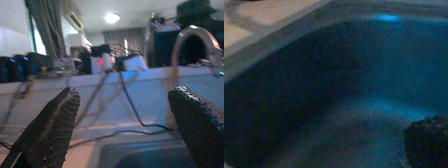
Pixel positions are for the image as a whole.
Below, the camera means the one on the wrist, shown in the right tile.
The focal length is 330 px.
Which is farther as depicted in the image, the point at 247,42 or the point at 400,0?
the point at 400,0

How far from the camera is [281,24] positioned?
493 millimetres

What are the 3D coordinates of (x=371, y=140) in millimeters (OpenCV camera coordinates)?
(51, 85, 507)

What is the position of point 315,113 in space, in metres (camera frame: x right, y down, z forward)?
(-0.033, 0.046, 0.507)

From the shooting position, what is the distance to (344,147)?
0.496 meters

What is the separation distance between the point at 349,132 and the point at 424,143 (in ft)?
1.410

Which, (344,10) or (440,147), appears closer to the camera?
(440,147)

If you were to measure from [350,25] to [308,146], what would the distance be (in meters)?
0.188

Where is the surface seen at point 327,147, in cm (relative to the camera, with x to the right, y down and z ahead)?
(-1.4, 9.5, 49.6)

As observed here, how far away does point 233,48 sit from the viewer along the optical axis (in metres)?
0.425

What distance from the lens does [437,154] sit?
3.55 inches

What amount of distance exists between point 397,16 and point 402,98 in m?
0.126

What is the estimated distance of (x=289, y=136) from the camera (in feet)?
1.532

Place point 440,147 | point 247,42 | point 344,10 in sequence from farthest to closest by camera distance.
point 344,10 → point 247,42 → point 440,147

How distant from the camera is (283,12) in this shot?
53.9 centimetres

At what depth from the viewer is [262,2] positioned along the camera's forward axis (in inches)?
23.37

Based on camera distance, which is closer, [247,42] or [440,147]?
[440,147]

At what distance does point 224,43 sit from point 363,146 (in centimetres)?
25.3

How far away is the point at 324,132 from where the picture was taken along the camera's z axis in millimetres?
512

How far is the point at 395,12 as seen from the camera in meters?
0.491

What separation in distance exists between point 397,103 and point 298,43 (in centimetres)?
18.6

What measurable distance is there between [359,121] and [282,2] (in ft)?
0.820

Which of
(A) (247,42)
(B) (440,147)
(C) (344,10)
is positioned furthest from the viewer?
(C) (344,10)
